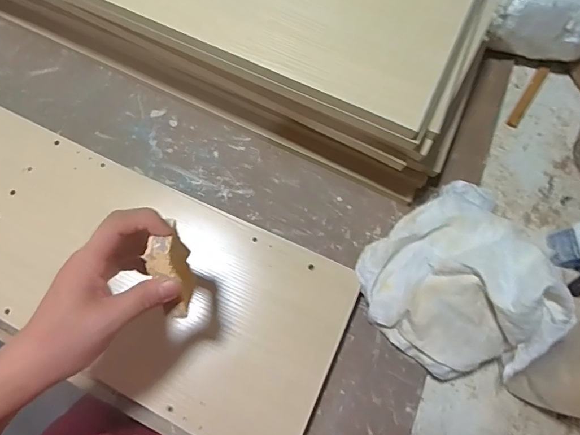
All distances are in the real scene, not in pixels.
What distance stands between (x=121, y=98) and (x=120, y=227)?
0.31m

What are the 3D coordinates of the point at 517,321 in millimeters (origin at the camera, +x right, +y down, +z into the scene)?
(182, 83, 394)

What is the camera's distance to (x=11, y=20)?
529 millimetres

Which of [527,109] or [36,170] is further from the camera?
[527,109]

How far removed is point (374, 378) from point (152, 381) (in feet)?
0.72

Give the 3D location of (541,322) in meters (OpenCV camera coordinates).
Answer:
(0.209, 0.086, 0.409)

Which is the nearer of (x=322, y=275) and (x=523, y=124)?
(x=322, y=275)

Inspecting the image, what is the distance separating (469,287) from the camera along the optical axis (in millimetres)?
418

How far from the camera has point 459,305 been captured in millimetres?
426

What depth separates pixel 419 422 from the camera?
0.47 meters

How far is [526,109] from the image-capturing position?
1.930 ft

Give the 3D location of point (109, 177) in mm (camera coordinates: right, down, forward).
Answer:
(-206, -46, 458)

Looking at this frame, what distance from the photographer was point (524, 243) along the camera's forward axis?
16.40 inches

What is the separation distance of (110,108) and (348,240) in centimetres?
33.6

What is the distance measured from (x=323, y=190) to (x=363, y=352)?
179 millimetres

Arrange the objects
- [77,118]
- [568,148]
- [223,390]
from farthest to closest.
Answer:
[568,148] > [77,118] > [223,390]

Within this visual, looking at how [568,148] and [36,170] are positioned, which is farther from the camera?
[568,148]

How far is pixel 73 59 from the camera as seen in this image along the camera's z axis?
526mm

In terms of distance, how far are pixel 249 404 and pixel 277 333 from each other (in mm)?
68

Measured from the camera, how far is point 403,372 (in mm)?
470

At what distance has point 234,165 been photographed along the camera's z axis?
507 millimetres

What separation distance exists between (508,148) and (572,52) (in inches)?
5.30

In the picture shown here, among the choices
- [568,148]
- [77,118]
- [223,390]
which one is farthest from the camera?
[568,148]
